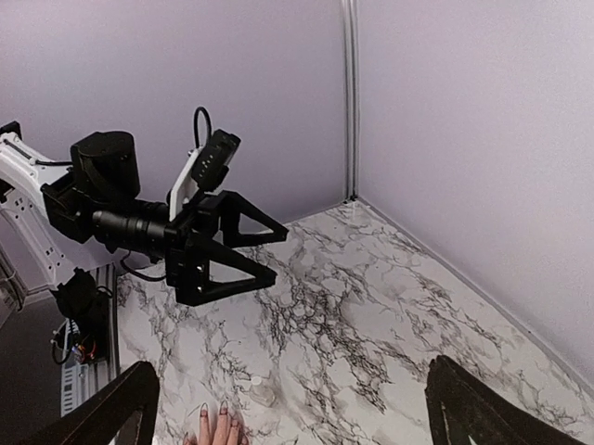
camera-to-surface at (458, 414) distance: 3 inches
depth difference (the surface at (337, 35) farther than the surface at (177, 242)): 19 inches
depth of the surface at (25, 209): 16 inches
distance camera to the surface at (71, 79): 21 inches
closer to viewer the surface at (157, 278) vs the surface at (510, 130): the surface at (510, 130)
